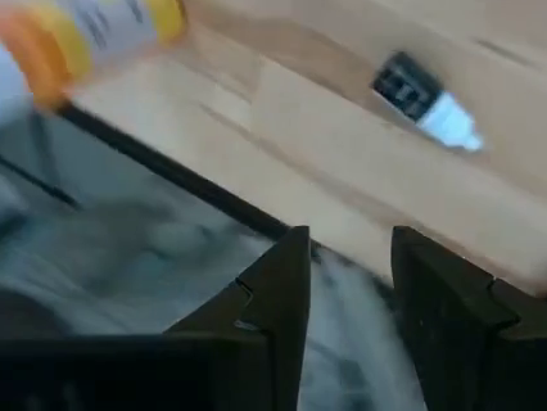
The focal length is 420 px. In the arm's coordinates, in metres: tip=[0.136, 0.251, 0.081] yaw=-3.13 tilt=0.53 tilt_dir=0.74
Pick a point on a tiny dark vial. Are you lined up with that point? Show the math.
Tiny dark vial: at (421, 100)
Spot straight below the gripper: (421, 114)
Error right in the image ≈ -0.002 m
Error up in the image ≈ 0.005 m
Image right, in the arm's axes = (cos(yaw), sin(yaw)) = (cos(-3.13), sin(-3.13)) = (-1.000, -0.012)
Image up, in the arm's axes = (-sin(yaw), cos(yaw)) = (0.012, -1.000)
Move = error right × image right + error up × image up = -0.002 × (-1.000, -0.012) + 0.005 × (0.012, -1.000) = (0.002, -0.005) m
New position = tip + move = (0.136, 0.251) + (0.002, -0.005) = (0.138, 0.246) m
Distance to move = √(0.002² + (-0.005)²) = 0.005 m
Lined up (within 0.02 m)? 0.005 < 0.02, so yes
